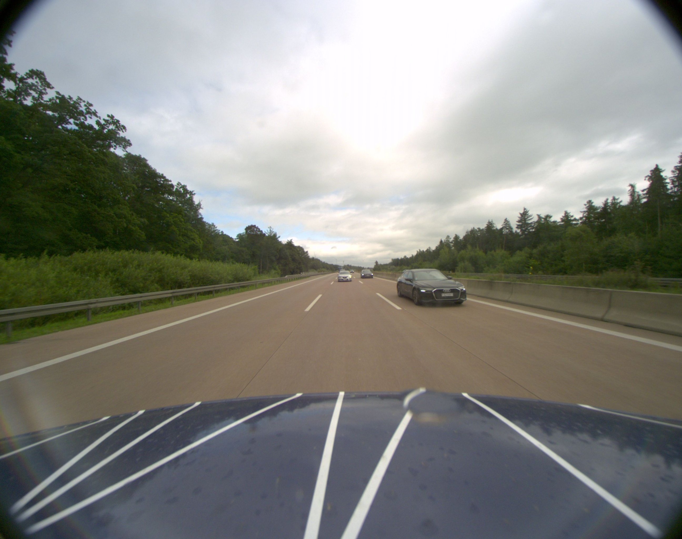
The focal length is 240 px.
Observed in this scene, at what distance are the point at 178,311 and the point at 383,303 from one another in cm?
939

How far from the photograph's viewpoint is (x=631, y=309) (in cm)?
562

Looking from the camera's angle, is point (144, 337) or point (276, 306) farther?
point (276, 306)

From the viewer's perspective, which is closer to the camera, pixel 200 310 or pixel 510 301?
pixel 510 301

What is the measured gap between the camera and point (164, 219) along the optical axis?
3976 cm

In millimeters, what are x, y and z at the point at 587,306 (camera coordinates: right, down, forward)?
(6800, 949, 6629)

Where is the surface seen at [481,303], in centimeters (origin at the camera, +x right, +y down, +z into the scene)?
(607, 135, 1042)

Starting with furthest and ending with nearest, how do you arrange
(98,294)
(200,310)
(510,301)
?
(98,294) → (200,310) → (510,301)

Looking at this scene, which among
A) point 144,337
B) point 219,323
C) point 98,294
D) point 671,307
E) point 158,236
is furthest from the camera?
point 158,236

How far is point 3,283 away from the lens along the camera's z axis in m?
8.95

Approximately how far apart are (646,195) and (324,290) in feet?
268

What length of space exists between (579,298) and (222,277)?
78.4 ft

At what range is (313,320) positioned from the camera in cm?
802

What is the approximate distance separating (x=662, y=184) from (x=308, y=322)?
8703 centimetres

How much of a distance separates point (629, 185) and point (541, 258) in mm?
39397

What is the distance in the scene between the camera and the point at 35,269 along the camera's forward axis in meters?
11.4

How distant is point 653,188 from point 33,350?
93.9 metres

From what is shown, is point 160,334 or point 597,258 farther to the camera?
point 597,258

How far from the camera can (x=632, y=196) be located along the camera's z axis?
62.9 metres

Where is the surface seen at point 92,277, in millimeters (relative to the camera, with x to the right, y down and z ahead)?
(-13332, 252, 12778)

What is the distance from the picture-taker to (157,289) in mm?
16375

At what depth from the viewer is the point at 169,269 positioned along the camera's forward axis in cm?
1788

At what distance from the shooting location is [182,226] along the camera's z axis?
39908 millimetres
